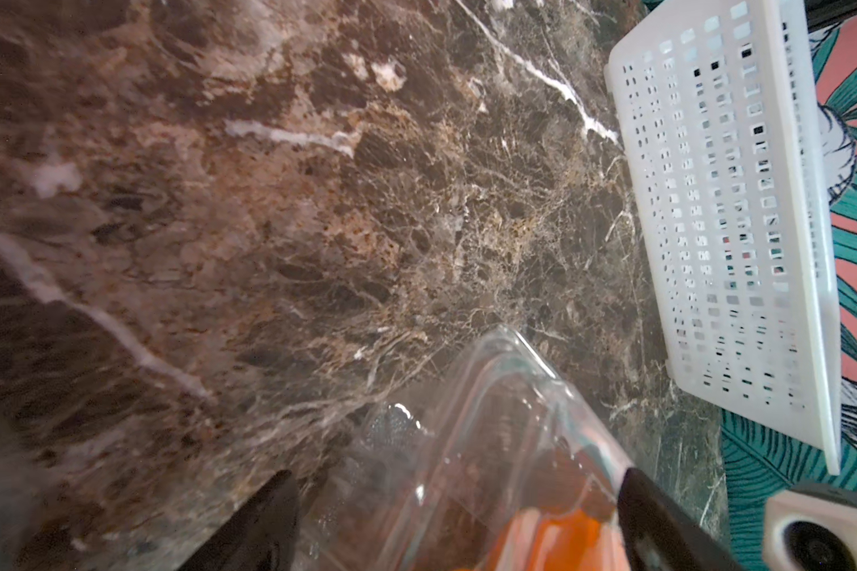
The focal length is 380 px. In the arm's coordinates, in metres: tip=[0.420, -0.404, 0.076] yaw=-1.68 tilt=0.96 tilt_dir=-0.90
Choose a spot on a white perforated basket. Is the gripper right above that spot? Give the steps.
White perforated basket: pixel (709, 74)
Spot straight below the gripper: (346, 446)
Gap right in the picture ≈ 0.188 m
Gap up in the picture ≈ 0.182 m
Picture right, in the arm's axes = (cos(yaw), sin(yaw)) = (cos(-1.68), sin(-1.68)) = (-0.109, -0.994)
Picture up, in the arm's axes = (-sin(yaw), cos(yaw)) = (0.994, -0.109)
Move = gap right · picture right + gap up · picture up = 0.188 · (-0.109, -0.994) + 0.182 · (0.994, -0.109) = (0.160, -0.207) m
Target = tip + move = (0.420, -0.404) + (0.160, -0.207) = (0.580, -0.611) m
Length of the move = √(0.160² + (-0.207)²) = 0.262 m
Lined up (within 0.02 m)? 0.262 ≥ 0.02, so no
